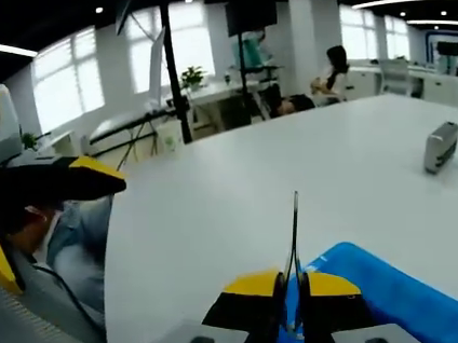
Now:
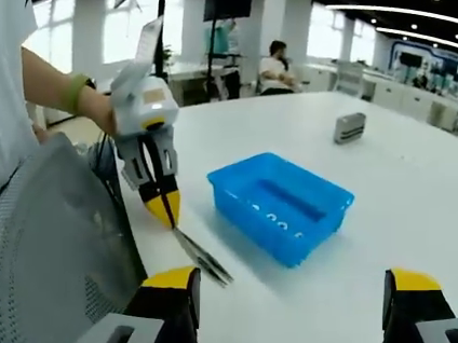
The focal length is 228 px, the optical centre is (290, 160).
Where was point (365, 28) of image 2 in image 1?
[396, 23]
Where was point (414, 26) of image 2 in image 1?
[443, 13]
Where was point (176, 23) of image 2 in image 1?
[203, 44]
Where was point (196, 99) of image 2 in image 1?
[234, 122]
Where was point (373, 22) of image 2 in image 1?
[402, 15]
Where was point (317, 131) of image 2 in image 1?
[394, 154]
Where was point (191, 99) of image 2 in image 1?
[230, 121]
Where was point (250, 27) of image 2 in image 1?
[280, 38]
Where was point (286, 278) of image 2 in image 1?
out of view
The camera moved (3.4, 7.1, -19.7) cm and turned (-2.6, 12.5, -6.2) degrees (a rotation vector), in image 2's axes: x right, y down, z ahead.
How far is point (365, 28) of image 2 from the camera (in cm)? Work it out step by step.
In image 1: (396, 23)
Lens distortion: too large to triangulate
Depth by eye ≈ 529.7 cm
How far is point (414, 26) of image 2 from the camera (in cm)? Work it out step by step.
In image 1: (443, 13)
Lens distortion: too large to triangulate
Depth by eye ≈ 464.9 cm
